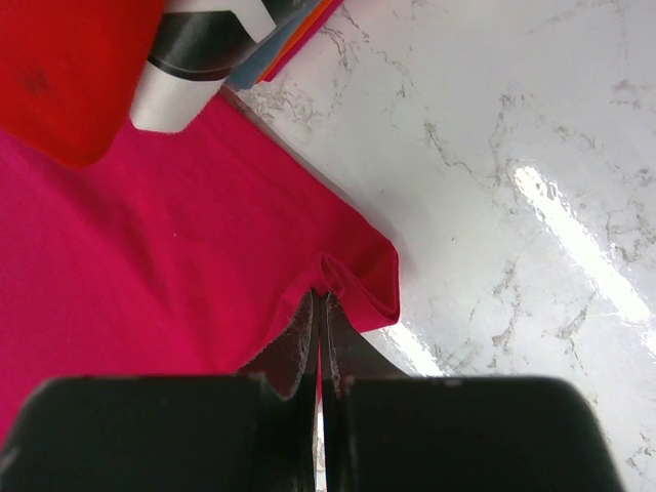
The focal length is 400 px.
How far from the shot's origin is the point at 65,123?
0.11 metres

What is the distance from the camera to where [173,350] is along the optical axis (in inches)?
9.78

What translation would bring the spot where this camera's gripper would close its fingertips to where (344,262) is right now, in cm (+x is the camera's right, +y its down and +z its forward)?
(1.1, -1.3, 4.2)

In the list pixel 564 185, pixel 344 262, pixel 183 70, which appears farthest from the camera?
pixel 344 262

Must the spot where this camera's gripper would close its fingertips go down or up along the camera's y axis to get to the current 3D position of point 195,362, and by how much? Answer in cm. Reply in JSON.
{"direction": "down", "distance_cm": 5.0}

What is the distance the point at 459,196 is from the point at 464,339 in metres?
0.07

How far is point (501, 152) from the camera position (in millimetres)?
165

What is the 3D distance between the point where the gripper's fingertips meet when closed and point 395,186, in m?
0.07

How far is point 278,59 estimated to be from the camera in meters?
0.17

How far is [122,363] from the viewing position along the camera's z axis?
26.9 centimetres

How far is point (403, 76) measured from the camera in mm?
170

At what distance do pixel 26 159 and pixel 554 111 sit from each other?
282 millimetres

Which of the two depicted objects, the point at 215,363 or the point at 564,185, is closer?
the point at 564,185

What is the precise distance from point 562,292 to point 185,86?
0.17 metres

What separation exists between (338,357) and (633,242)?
0.14 metres

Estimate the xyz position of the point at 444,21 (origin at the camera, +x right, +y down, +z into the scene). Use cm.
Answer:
(4.8, -9.1, 16.1)

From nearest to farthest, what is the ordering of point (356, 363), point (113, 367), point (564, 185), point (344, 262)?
point (356, 363), point (564, 185), point (344, 262), point (113, 367)

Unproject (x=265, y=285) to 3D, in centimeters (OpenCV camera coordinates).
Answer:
(-3.3, 2.1, 21.9)

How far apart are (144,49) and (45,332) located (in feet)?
0.88

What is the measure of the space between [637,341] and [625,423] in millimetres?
39

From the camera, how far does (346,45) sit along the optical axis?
0.17 m

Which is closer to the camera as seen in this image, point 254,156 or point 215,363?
point 254,156

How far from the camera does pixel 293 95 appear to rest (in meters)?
0.19

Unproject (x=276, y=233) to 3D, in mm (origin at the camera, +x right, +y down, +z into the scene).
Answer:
(-26, -7, 207)

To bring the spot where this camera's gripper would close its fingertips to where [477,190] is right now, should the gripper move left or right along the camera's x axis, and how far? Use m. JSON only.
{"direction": "right", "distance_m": 0.067}

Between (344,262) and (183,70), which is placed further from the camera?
(344,262)

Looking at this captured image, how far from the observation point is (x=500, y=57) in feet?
0.52
